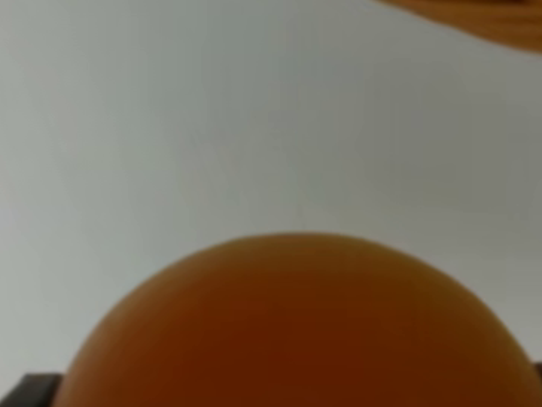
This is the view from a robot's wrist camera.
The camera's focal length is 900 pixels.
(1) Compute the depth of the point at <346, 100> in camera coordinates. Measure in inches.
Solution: Around 8.6 in.
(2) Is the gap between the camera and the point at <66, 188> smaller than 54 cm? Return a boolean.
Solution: true
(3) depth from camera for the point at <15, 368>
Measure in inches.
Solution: 8.8 in.
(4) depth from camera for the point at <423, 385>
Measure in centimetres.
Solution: Close to 10.3 cm.
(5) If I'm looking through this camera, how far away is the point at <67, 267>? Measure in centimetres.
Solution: About 22.1 cm.
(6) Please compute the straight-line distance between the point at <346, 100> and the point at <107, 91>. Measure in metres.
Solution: It's about 0.057 m.
